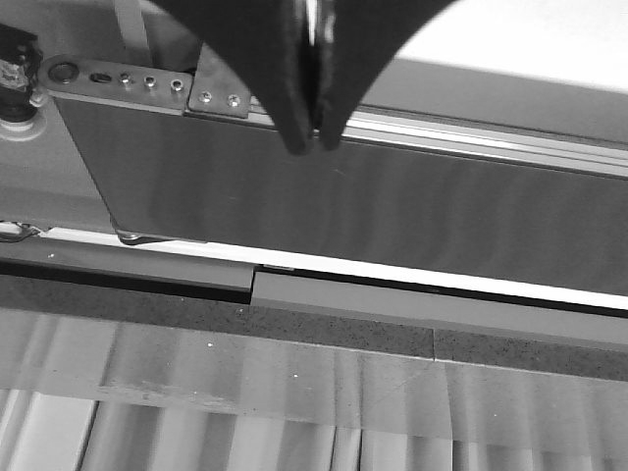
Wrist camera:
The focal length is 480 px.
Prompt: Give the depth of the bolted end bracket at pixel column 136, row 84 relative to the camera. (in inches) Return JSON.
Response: {"estimate_in": 10.6}

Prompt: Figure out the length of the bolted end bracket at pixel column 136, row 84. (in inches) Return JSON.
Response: {"estimate_in": 3.2}

